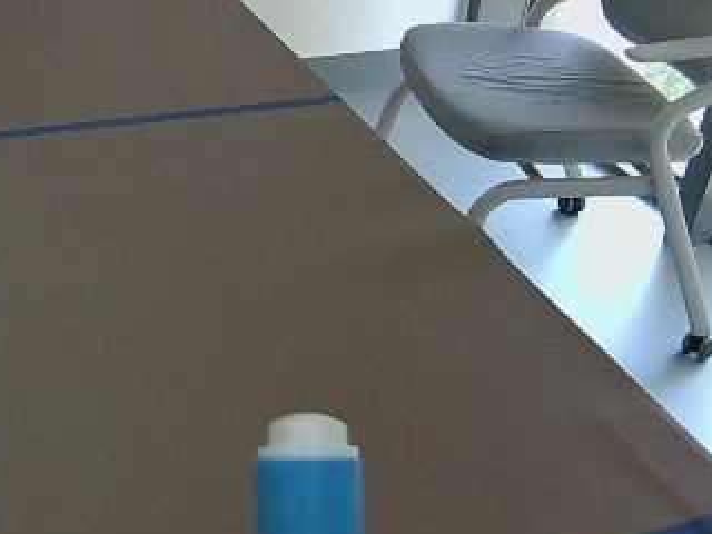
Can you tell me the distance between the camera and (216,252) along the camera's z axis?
55.0 cm

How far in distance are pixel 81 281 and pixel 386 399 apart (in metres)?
0.167

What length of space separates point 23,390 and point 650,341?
5.763 feet

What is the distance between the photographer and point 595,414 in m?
0.481

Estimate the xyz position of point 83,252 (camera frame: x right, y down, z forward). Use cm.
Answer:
(-14.4, -0.7, 53.3)

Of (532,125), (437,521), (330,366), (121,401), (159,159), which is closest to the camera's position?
(437,521)

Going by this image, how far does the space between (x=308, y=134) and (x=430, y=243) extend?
140mm

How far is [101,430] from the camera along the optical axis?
428mm

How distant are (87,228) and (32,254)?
3.9 centimetres

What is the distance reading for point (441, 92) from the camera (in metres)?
1.801

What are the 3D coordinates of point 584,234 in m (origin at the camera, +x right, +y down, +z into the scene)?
(0.497, -0.073, 2.349)

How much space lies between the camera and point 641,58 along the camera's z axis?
1653mm

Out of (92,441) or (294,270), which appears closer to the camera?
(92,441)

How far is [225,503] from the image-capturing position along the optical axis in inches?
15.98

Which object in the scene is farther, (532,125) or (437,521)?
(532,125)

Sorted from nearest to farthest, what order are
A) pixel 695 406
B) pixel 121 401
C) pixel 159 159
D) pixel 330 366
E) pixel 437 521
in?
pixel 437 521
pixel 121 401
pixel 330 366
pixel 159 159
pixel 695 406

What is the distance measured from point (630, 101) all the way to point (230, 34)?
3.869 feet

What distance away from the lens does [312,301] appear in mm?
525

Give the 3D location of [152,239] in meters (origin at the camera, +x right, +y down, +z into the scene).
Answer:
(-0.111, -0.015, 0.552)

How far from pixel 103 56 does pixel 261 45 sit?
0.412 ft

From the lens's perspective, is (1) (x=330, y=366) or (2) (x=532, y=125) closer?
(1) (x=330, y=366)

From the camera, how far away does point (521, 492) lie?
0.435 metres

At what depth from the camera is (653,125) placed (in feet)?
5.737
